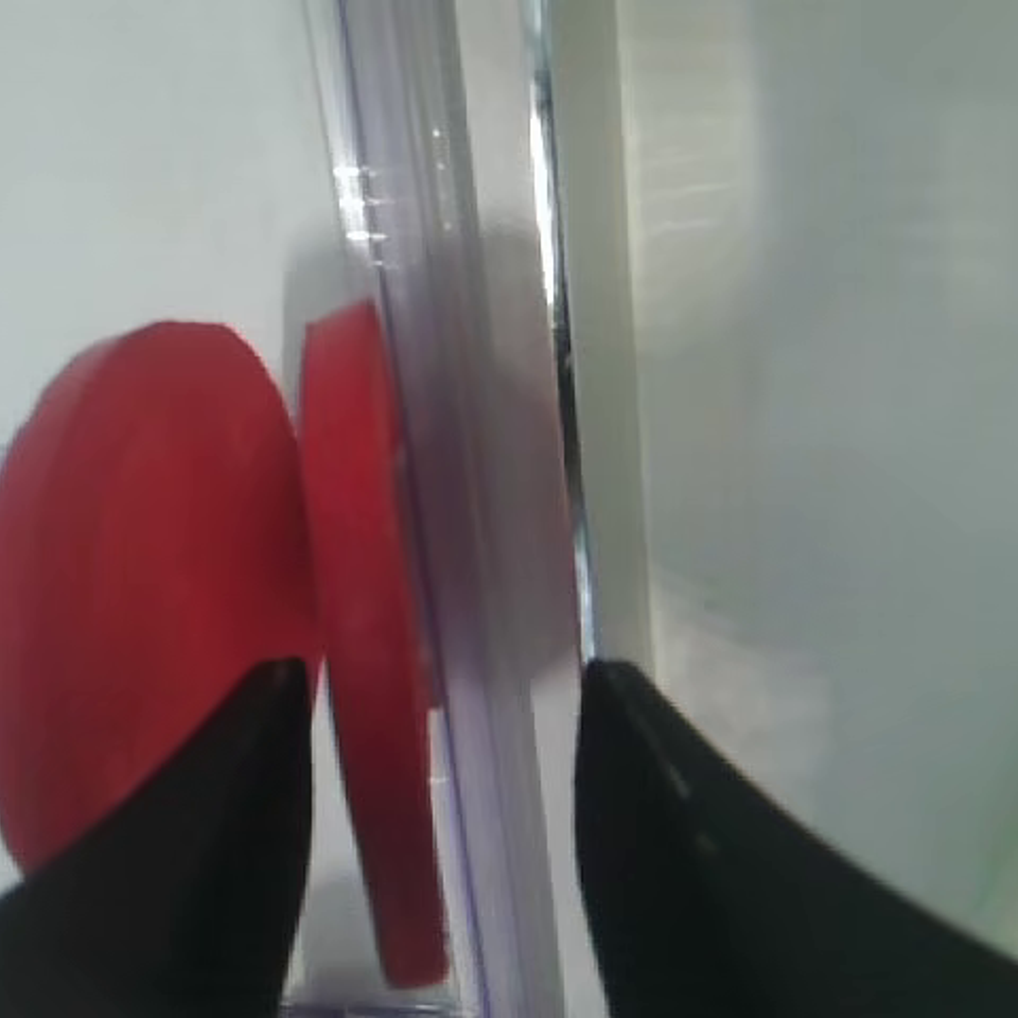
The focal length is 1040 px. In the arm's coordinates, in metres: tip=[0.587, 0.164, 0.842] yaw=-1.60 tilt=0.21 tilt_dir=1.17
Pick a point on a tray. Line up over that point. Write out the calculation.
Tray: at (471, 554)
Where the gripper would land: (444, 701)
Offset right in the image ≈ -0.006 m (measured in the arm's xy plane; from this camera angle, the point appears right of the landing spot)
Offset up in the image ≈ -0.005 m (measured in the arm's xy plane; from this camera angle, the point appears above the landing spot)
Image right, in the arm's axes = (cos(yaw), sin(yaw)) = (cos(-1.60), sin(-1.60)) = (-0.029, -1.000)
Image up, in the arm's axes = (-sin(yaw), cos(yaw)) = (1.000, -0.029)
Move = offset right × image right + offset up × image up = -0.006 × (-0.029, -1.000) + (-0.005) × (1.000, -0.029) = (-0.005, 0.006) m
New position = tip + move = (0.587, 0.164) + (-0.005, 0.006) = (0.582, 0.170) m
Distance to move = √((-0.005)² + 0.006²) = 0.008 m
Already lined up (within 0.02 m)? 0.008 < 0.02, so yes
